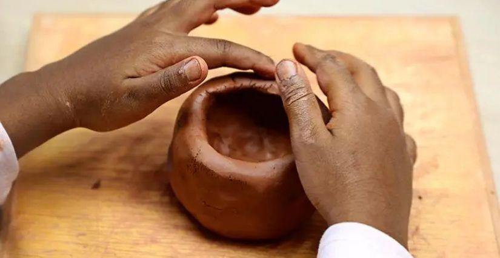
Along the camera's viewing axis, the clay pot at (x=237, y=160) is 64.1 centimeters out.
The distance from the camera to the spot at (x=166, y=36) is 67.5 centimeters.
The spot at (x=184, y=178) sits 65.8 centimeters from the camera.
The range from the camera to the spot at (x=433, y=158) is 74.0 centimeters.
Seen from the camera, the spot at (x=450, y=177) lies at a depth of 72.8 centimeters.
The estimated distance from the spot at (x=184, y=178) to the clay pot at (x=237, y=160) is 4.1 centimeters.
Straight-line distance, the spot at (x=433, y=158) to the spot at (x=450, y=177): 2.1 centimeters.
